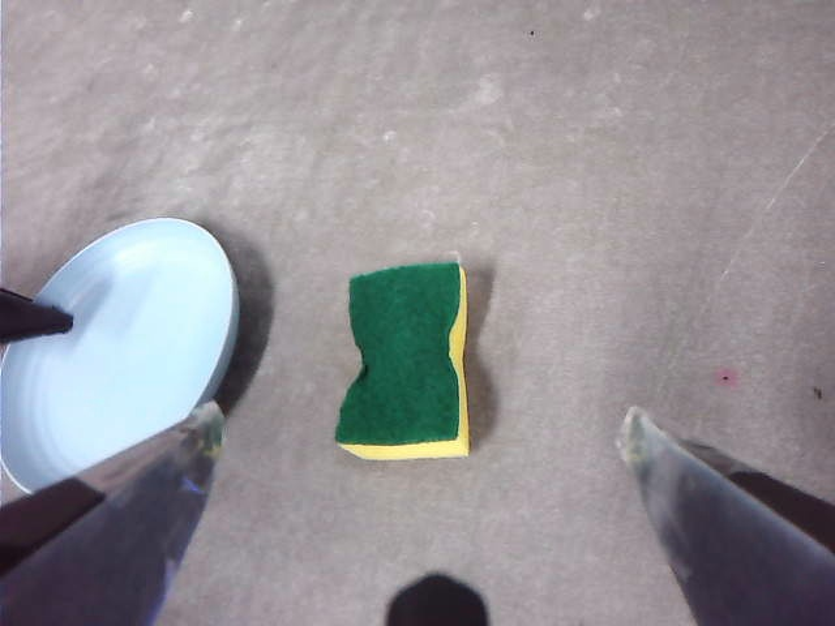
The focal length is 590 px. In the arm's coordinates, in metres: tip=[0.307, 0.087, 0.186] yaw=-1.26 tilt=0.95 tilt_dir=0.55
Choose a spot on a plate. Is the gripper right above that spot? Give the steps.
Plate: pixel (149, 292)
Going straight down, the gripper lands at: (541, 548)
Offset right in the image ≈ -0.267 m
Offset up in the image ≈ 0.186 m
Image right, in the arm's axes = (cos(yaw), sin(yaw)) = (cos(-1.26), sin(-1.26)) = (0.306, -0.952)
Image up, in the arm's axes = (-sin(yaw), cos(yaw)) = (0.952, 0.306)
Move = offset right · image right + offset up · image up = -0.267 · (0.306, -0.952) + 0.186 · (0.952, 0.306) = (0.095, 0.311) m
New position = tip + move = (0.307, 0.087) + (0.095, 0.311) = (0.402, 0.398) m
Length of the move = √(0.095² + 0.311²) = 0.325 m
Lined up (within 0.02 m)? 0.325 ≥ 0.02, so no
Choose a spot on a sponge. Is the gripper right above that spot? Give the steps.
Sponge: pixel (405, 407)
Going straight down, the gripper lands at: (541, 548)
Offset right in the image ≈ -0.056 m
Offset up in the image ≈ 0.062 m
Image right, in the arm's axes = (cos(yaw), sin(yaw)) = (cos(-1.26), sin(-1.26)) = (0.306, -0.952)
Image up, in the arm's axes = (-sin(yaw), cos(yaw)) = (0.952, 0.306)
Move = offset right · image right + offset up · image up = -0.056 · (0.306, -0.952) + 0.062 · (0.952, 0.306) = (0.042, 0.072) m
New position = tip + move = (0.307, 0.087) + (0.042, 0.072) = (0.349, 0.159) m
Length of the move = √(0.042² + 0.072²) = 0.083 m
Lined up (within 0.02 m)? 0.083 ≥ 0.02, so no
